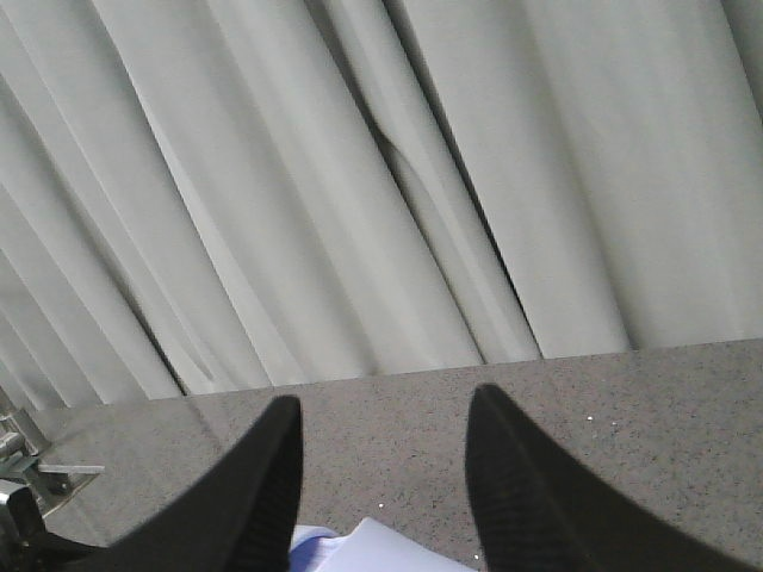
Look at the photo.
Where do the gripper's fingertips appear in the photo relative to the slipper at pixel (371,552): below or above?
Above.
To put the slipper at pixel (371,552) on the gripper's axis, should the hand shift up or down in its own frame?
Down.
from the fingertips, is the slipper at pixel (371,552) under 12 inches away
Yes.
